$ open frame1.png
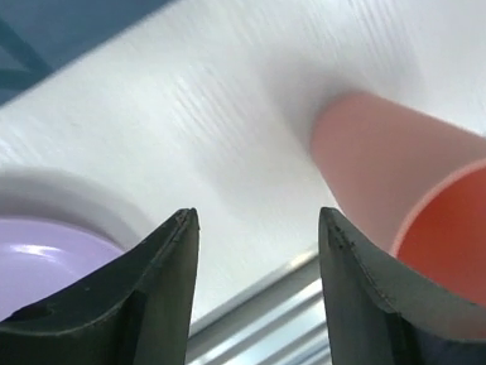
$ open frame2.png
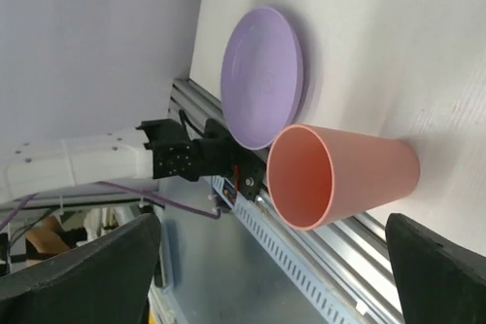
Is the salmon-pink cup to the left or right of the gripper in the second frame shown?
Right.
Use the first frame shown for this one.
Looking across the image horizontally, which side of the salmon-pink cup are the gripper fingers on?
Left.
